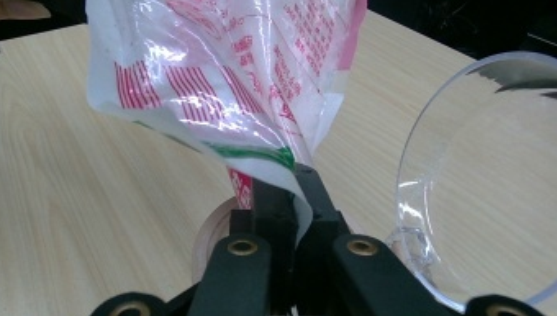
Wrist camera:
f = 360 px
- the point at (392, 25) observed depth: 56.5 cm
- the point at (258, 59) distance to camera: 9.7 cm
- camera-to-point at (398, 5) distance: 152.0 cm
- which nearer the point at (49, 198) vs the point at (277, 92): The point at (277, 92)
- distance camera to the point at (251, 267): 6.5 cm
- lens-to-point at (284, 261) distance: 7.8 cm
